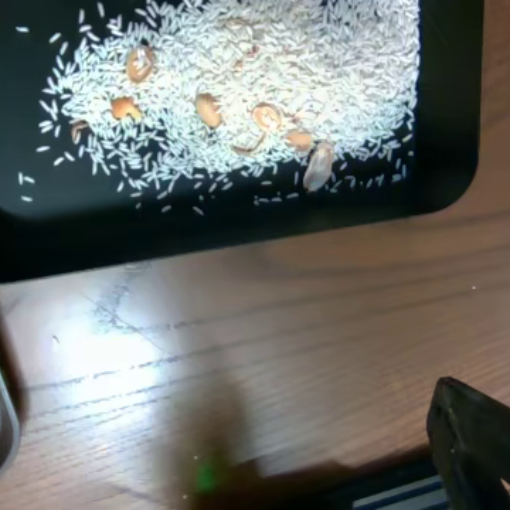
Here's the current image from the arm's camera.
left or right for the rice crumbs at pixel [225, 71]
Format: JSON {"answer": "right"}
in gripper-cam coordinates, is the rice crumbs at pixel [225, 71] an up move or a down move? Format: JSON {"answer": "up"}
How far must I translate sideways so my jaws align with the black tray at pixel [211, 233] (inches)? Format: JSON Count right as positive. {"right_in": 0.4}
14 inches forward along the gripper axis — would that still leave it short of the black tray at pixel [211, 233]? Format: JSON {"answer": false}
